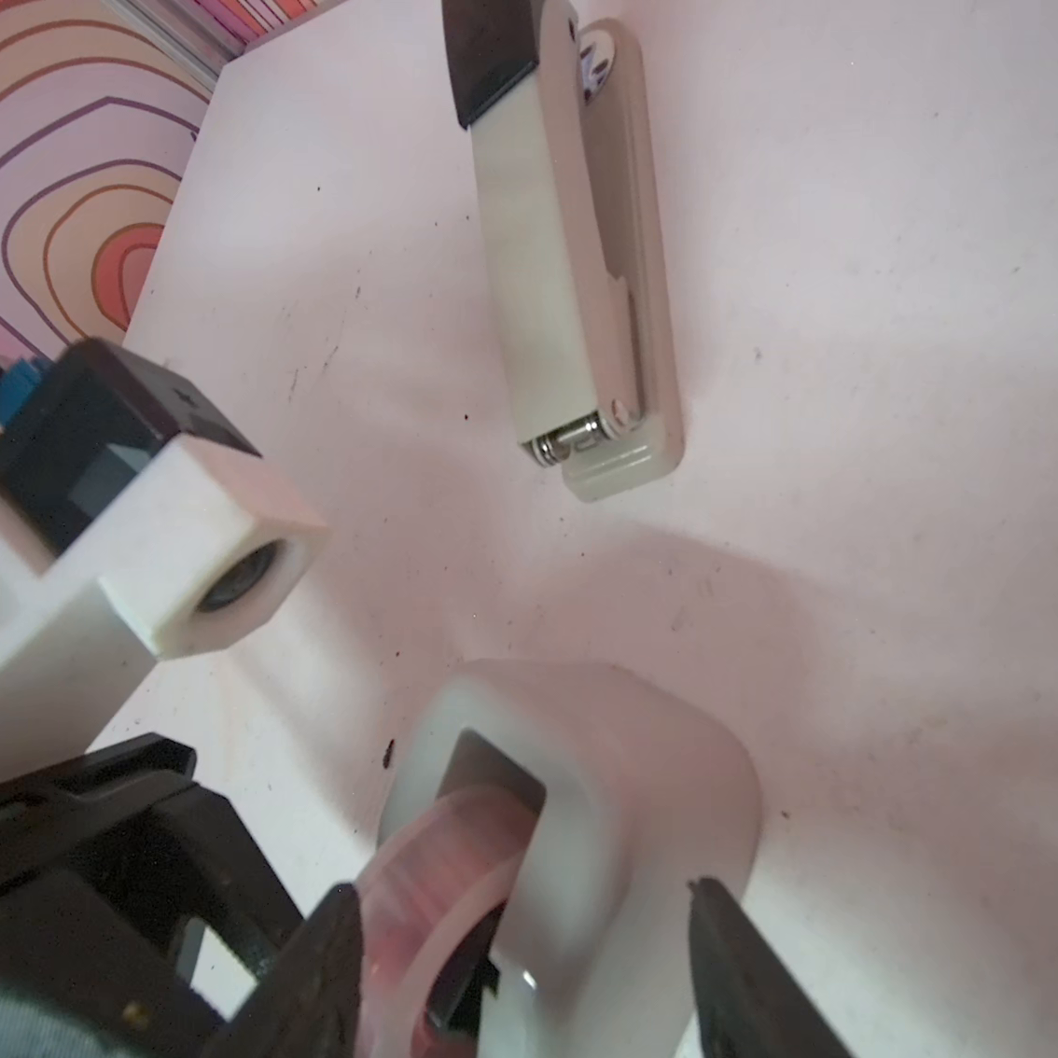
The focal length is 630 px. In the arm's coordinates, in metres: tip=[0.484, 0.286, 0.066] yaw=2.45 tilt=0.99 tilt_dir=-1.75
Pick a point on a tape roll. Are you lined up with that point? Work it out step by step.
Tape roll: at (440, 876)
Going straight down, the gripper lands at: (570, 911)
Error right in the picture ≈ -0.022 m
Error up in the picture ≈ 0.004 m
Picture right, in the arm's axes = (cos(yaw), sin(yaw)) = (cos(2.45), sin(2.45)) = (-0.770, 0.638)
Picture up, in the arm's axes = (-sin(yaw), cos(yaw)) = (-0.638, -0.770)
Move = error right · picture right + error up · picture up = -0.022 · (-0.770, 0.638) + 0.004 · (-0.638, -0.770) = (0.014, -0.017) m
New position = tip + move = (0.484, 0.286) + (0.014, -0.017) = (0.498, 0.269) m
Length of the move = √(0.014² + (-0.017)²) = 0.022 m
Lined up (within 0.02 m)? 0.022 ≥ 0.02, so no
